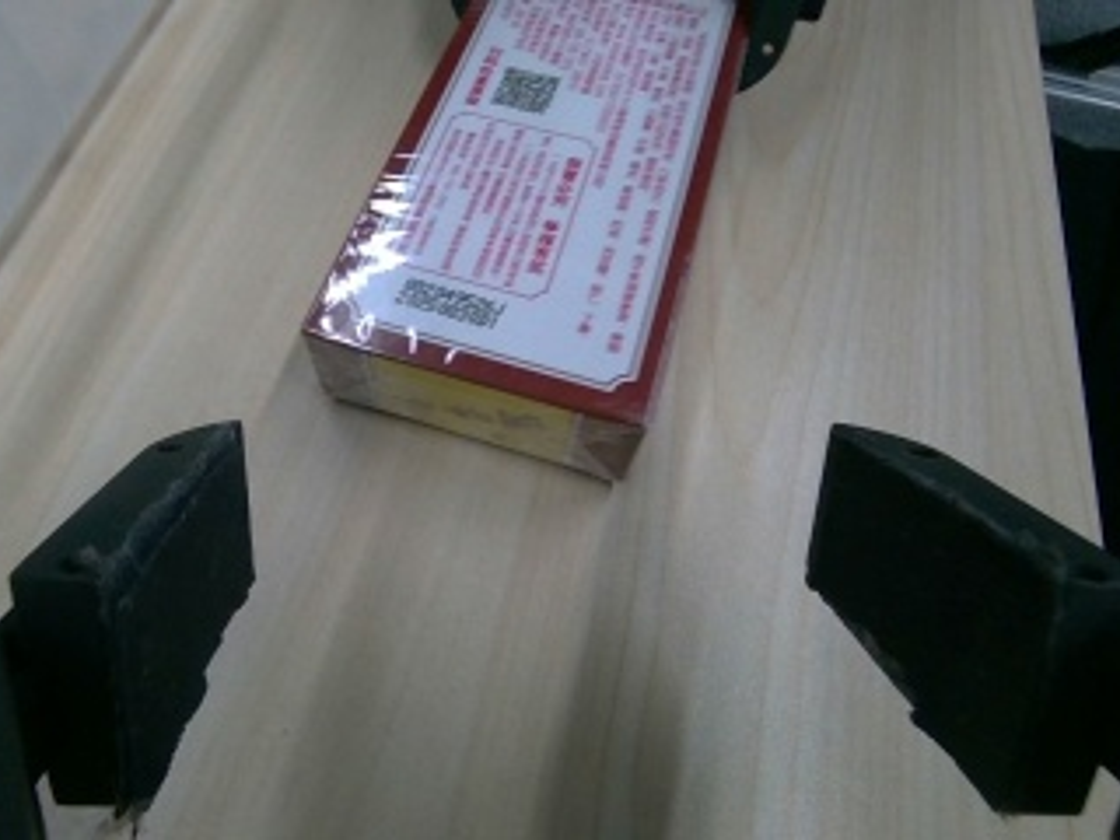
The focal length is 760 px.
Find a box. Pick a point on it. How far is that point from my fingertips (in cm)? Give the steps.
Where the fingertips would meet: pixel (534, 463), depth ≈ 11.2 cm
Box: pixel (488, 323), depth ≈ 12.7 cm
Ahead = object depth - fingertip depth = 12.7 - 11.2 = 1.5 cm
Right of the fingertips ≈ -0.6 cm
Down from the fingertips ≈ -2.2 cm
Distance = √(ahead² + right² + down²) = √(1.5² + (-0.6)² + (-2.2)²) = 2.7 cm
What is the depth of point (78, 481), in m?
0.138
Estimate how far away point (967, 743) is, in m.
0.071
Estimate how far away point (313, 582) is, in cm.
13.2
